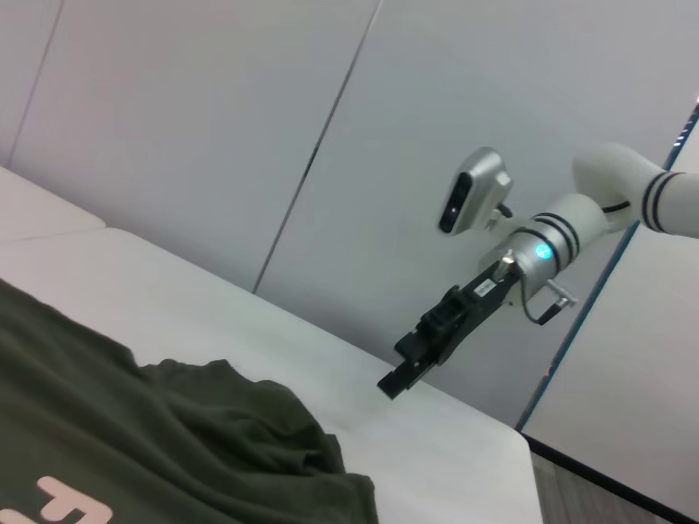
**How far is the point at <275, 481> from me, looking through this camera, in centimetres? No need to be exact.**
44

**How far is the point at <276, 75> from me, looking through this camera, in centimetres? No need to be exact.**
81

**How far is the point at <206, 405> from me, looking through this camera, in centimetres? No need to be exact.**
51

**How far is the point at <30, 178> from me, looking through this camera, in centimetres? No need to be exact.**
89

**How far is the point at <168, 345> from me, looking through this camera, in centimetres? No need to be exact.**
60

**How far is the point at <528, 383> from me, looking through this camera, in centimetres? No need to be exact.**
80

